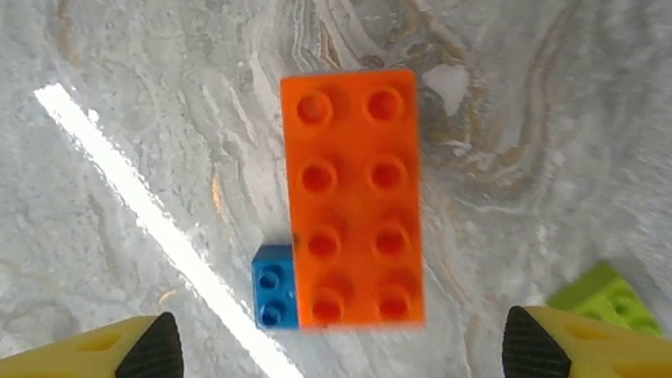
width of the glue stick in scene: glue stick not visible
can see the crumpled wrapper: nope
pixel of the orange toy block: column 350, row 200
